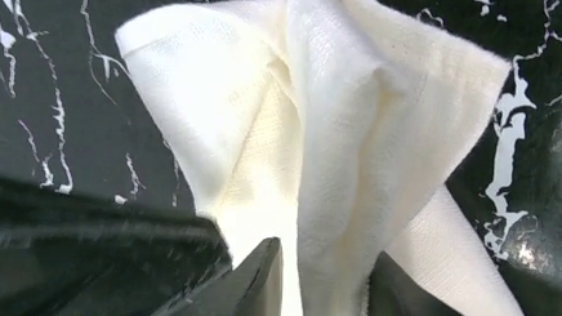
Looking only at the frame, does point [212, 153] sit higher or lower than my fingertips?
Higher
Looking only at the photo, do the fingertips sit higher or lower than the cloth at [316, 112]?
Lower
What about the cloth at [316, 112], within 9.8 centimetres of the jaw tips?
Yes
